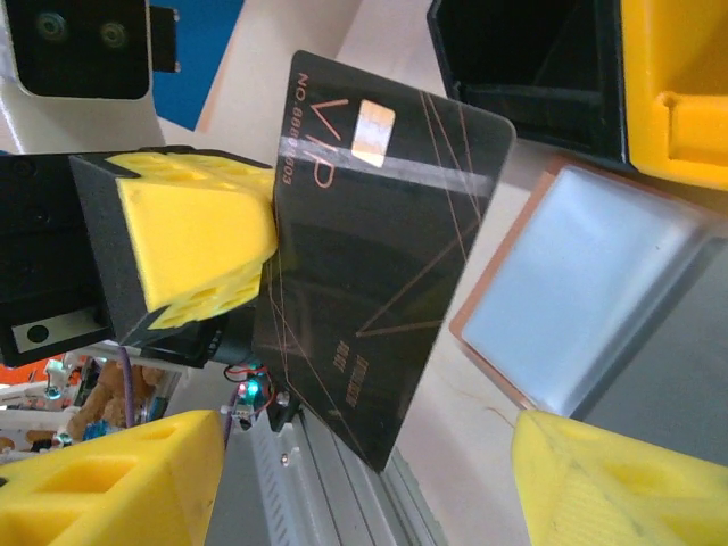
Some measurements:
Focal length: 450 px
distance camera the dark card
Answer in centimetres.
The depth is 9.1 cm.

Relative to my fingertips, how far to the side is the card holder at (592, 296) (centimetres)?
It's 9.4 cm right.

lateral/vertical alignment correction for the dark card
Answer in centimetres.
Shift 0.1 cm right and 3.3 cm up.

